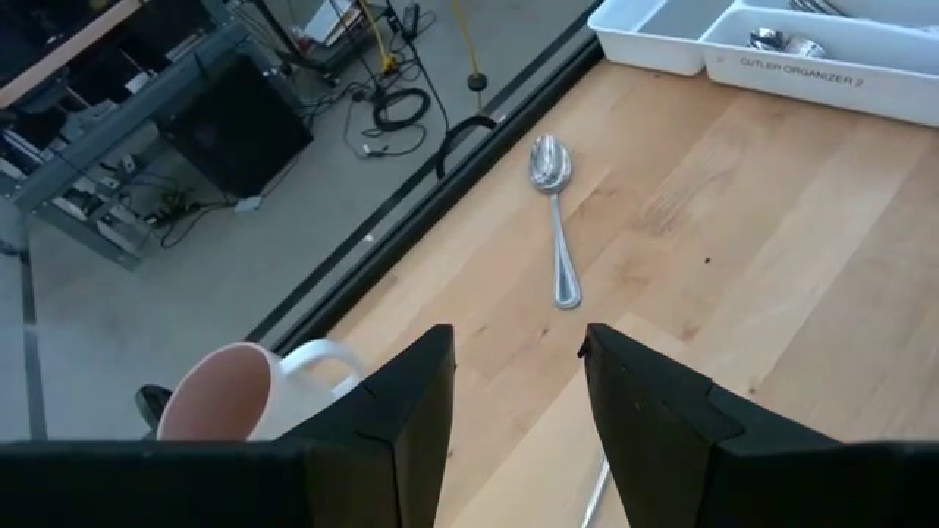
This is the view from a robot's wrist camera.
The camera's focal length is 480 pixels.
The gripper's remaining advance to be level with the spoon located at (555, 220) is 12.0 inches.
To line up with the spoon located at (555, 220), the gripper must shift right.
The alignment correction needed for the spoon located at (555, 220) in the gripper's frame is 2.3 inches right and 1.8 inches down.
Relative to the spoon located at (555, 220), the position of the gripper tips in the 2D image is lower.
